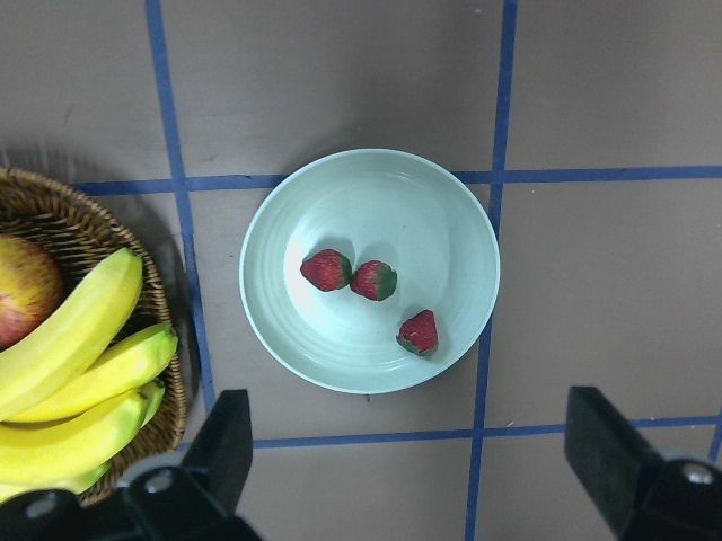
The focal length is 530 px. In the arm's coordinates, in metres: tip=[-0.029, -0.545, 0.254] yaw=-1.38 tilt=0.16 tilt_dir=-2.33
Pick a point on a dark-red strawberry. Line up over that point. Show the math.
Dark-red strawberry: at (327, 269)
Spot straight below the gripper: (361, 210)
Offset right in the image: about -0.027 m
Offset up in the image: about -0.036 m
Image right, in the arm's axes = (cos(yaw), sin(yaw)) = (cos(-1.38), sin(-1.38)) = (0.190, -0.982)
Image up, in the arm's axes = (-sin(yaw), cos(yaw)) = (0.982, 0.190)
Move = offset right * image right + offset up * image up = -0.027 * (0.190, -0.982) + (-0.036) * (0.982, 0.190) = (-0.040, 0.020) m
Goal = tip + move = (-0.029, -0.545) + (-0.040, 0.020) = (-0.069, -0.525) m
Distance to move = sqrt((-0.040)^2 + 0.020^2) = 0.045 m
Lined up already (within 0.02 m)? 0.045 >= 0.02, so no
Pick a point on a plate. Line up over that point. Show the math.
Plate: at (392, 207)
Spot straight below the gripper: (361, 210)
Offset right in the image: about 0.023 m
Offset up in the image: about 0.002 m
Image right, in the arm's axes = (cos(yaw), sin(yaw)) = (cos(-1.38), sin(-1.38)) = (0.190, -0.982)
Image up, in the arm's axes = (-sin(yaw), cos(yaw)) = (0.982, 0.190)
Move = offset right * image right + offset up * image up = 0.023 * (0.190, -0.982) + 0.002 * (0.982, 0.190) = (0.006, -0.022) m
Goal = tip + move = (-0.029, -0.545) + (0.006, -0.022) = (-0.023, -0.567) m
Distance to move = sqrt(0.006^2 + (-0.022)^2) = 0.023 m
Lined up already (within 0.02 m)? 0.023 >= 0.02, so no
